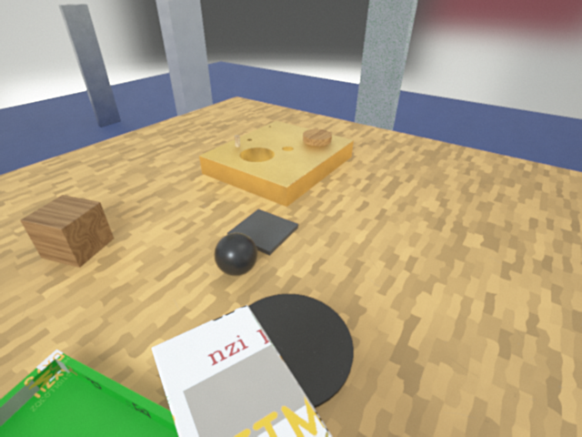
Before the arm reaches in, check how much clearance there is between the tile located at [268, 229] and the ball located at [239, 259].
1.6 centimetres
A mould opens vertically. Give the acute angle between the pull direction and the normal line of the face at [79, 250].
90°
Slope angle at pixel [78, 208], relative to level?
0°
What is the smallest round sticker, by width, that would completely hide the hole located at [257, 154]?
4.9 centimetres
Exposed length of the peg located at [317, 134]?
1.0 centimetres
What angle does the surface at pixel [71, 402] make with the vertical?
90°
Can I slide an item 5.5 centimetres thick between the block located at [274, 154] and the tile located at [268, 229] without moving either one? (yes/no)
no
